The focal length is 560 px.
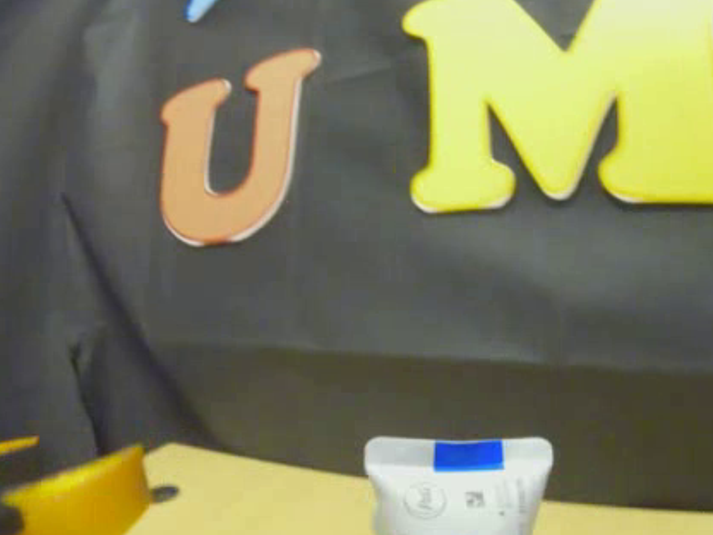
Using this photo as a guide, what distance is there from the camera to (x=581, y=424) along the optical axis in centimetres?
47.3

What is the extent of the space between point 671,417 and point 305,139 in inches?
21.20

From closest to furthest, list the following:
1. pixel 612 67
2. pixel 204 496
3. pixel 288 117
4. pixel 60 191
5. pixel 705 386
pixel 705 386 < pixel 612 67 < pixel 204 496 < pixel 288 117 < pixel 60 191

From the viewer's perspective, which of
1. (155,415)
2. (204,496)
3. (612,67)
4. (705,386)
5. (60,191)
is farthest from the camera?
(60,191)

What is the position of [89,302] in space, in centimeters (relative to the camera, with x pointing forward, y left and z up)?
(87.1, 46.1, -4.0)

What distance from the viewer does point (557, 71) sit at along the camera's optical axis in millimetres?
507

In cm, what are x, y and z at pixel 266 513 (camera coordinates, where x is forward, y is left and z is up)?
(52.8, 10.8, -28.7)

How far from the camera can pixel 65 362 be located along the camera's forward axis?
2.763 ft

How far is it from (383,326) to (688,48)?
45.4 cm

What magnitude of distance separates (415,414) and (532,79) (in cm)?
41.7

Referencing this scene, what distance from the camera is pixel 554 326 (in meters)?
0.488

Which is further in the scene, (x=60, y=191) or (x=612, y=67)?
(x=60, y=191)

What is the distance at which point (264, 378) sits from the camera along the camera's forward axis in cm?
65.9

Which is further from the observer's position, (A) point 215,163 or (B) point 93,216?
(B) point 93,216

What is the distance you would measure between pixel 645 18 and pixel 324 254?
0.453 metres

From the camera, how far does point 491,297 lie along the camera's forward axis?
52.2 centimetres

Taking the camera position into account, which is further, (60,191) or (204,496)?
(60,191)

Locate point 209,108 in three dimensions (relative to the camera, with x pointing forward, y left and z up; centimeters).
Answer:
(77.1, 22.4, 27.3)

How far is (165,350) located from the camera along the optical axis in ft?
2.508

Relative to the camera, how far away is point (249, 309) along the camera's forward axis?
67.9 cm

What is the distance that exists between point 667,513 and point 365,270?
0.428 meters

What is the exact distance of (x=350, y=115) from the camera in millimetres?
632

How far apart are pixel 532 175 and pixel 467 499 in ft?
1.537
